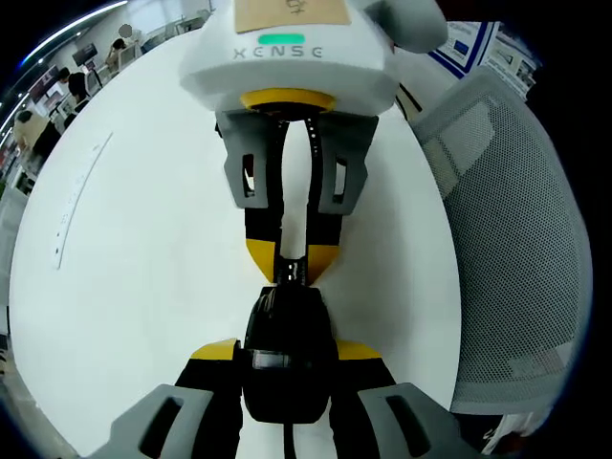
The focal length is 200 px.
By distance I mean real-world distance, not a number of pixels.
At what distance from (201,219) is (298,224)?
10.1 centimetres

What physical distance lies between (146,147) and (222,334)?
30.4cm

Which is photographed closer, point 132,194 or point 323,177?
point 323,177

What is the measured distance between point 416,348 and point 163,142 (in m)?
0.423

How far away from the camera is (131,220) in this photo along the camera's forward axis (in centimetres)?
19.3

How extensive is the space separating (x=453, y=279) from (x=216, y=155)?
314 millimetres

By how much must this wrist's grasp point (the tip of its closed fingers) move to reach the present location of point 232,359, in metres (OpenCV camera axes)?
(-0.032, -0.006, -0.039)

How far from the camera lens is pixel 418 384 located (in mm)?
137

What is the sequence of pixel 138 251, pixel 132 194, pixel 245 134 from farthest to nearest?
pixel 132 194 > pixel 138 251 > pixel 245 134

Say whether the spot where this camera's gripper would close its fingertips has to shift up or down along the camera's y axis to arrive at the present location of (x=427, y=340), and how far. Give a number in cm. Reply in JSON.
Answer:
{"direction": "down", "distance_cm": 4.0}

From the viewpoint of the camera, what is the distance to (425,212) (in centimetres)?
19.6

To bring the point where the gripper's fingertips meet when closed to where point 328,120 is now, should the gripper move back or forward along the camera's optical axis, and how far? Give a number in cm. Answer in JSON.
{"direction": "back", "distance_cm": 2.5}

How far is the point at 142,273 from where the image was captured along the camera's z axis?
17.2 centimetres

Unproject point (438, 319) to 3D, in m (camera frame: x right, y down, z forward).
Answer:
(0.145, 0.080, 0.159)

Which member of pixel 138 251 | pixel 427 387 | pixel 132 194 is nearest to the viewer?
pixel 427 387

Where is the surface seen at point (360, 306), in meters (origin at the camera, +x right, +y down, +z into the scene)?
(0.057, 0.057, 0.166)

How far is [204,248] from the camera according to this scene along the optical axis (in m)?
0.182

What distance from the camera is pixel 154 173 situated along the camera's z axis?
0.216 metres

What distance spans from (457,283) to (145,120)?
1.869 feet

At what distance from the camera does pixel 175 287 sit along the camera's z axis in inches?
6.66

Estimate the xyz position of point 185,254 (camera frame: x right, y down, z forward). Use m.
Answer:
(-0.111, 0.013, 0.180)

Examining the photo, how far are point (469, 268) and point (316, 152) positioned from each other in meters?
0.241

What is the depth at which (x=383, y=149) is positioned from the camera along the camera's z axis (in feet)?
0.737

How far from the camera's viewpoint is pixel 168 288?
0.169 meters

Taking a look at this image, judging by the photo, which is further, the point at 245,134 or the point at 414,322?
the point at 414,322

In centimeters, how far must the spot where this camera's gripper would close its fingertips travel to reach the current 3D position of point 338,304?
6.1

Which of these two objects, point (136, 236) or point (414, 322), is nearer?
point (414, 322)
